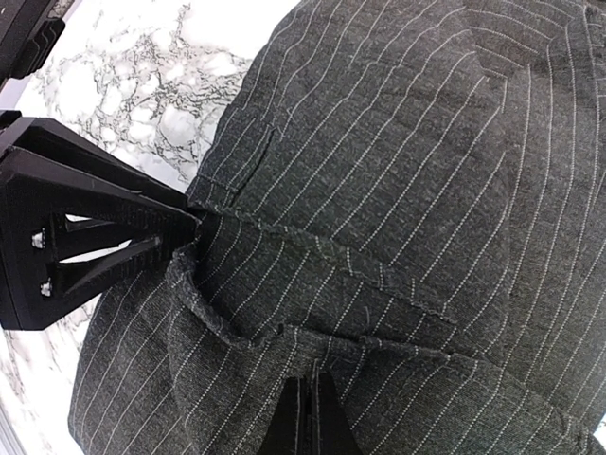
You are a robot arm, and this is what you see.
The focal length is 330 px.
Operator: What distance is there between pixel <532, 125> and pixel <117, 328>? [metres]
Robot: 0.210 m
Operator: Depth reading at pixel <372, 86>? [metres]
Robot: 0.129 m
Operator: Let me know whether pixel <411, 135> is farther from the camera than 0.2 m. Return a boolean.
Robot: False
Operator: Camera-to-pixel <384, 355> range? [metres]
Robot: 0.099 m
Operator: How much distance lies between pixel <411, 135> and pixel <28, 246>, point to point? [metres]
Robot: 0.141 m
